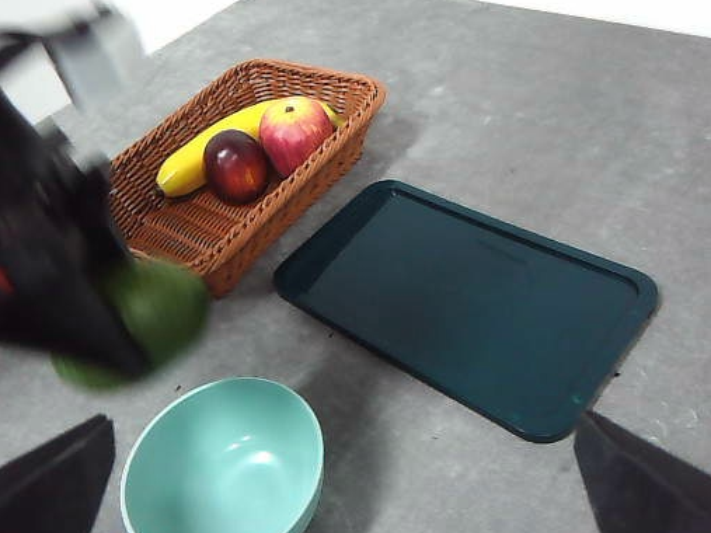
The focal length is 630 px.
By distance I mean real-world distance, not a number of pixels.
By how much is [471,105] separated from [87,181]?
478 mm

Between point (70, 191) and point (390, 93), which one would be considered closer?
point (70, 191)

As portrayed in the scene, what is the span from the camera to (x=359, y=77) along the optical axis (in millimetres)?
625

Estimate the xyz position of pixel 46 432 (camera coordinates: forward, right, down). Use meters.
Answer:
(0.467, -0.230, 0.124)

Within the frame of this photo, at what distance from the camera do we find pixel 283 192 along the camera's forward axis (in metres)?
0.523

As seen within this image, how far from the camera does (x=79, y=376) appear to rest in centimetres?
27.8

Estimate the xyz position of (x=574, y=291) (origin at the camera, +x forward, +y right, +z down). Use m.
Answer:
(0.473, 0.162, 0.018)

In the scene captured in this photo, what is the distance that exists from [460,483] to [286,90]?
0.457 meters

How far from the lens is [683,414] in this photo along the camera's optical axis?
39.6 centimetres

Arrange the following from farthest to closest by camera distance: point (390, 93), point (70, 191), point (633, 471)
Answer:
point (390, 93)
point (70, 191)
point (633, 471)

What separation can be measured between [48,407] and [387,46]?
0.564 metres

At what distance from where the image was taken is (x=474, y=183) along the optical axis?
584mm

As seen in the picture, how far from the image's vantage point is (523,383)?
16.71 inches

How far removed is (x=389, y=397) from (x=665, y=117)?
38.9 centimetres

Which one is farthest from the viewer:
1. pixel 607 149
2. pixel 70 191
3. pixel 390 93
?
pixel 390 93

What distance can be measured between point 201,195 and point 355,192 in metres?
0.154

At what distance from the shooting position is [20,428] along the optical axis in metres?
0.474

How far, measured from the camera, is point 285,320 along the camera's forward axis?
50.6 centimetres

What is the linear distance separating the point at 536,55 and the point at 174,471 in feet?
1.908

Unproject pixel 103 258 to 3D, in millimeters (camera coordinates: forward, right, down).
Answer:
(283, -113, -3)

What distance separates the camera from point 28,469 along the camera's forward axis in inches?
3.80

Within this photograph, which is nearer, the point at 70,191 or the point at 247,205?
the point at 70,191

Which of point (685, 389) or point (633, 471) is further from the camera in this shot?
point (685, 389)
